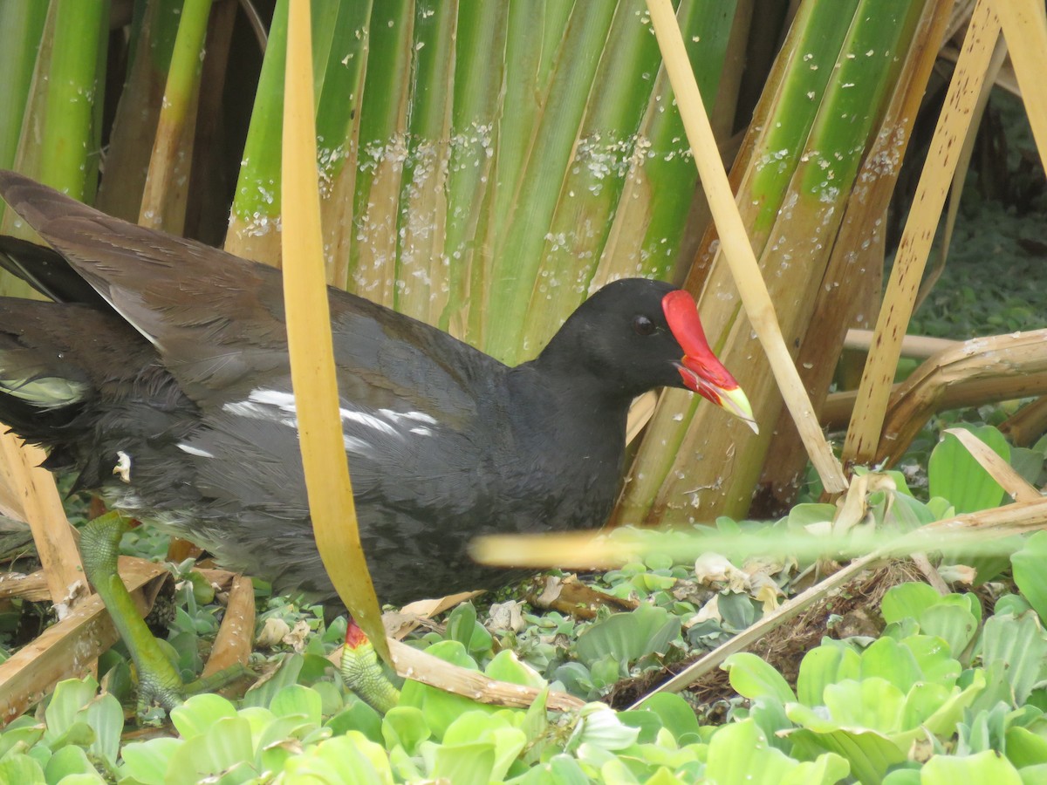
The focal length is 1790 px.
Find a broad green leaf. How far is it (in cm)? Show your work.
Pixel: (628, 635)
Edges: (575, 649), (680, 622)
Size in pixels = sqrt((680 - 575)^2 + (649 - 622)^2) = 108 px
Real size ≈ 2.9 cm
Distance = focal length * real size / size in pixels = 1790 * 2.9 / 108 = 48.1 cm
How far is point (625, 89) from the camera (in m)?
0.52
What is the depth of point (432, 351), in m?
0.50
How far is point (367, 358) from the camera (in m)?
0.48
